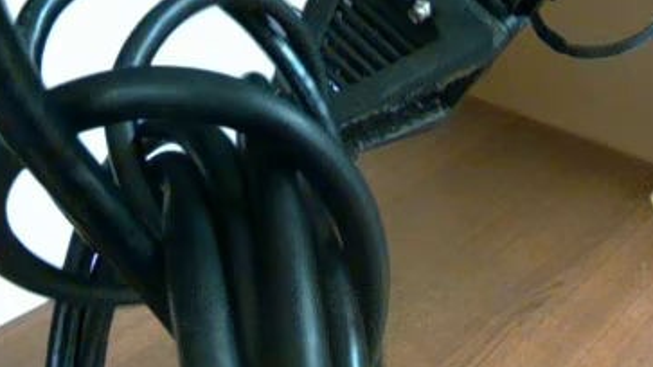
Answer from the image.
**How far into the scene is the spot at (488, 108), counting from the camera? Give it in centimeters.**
It's about 112.8 cm away.

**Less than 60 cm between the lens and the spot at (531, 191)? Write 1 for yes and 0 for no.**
0

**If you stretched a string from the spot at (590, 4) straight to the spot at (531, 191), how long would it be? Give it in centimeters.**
About 32.1 cm apart.

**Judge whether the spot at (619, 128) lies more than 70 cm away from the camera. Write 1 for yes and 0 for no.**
1

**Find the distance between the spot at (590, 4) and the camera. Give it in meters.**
It's 0.945 m away.

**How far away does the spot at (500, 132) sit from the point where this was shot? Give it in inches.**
Estimated at 41.5 in.

